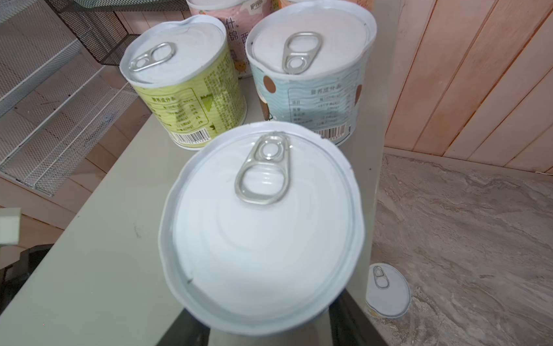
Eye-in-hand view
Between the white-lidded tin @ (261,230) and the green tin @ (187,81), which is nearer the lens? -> white-lidded tin
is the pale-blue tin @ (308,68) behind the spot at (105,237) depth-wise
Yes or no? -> No.
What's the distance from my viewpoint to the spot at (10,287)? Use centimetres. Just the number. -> 22.0
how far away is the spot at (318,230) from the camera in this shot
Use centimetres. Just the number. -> 7.2
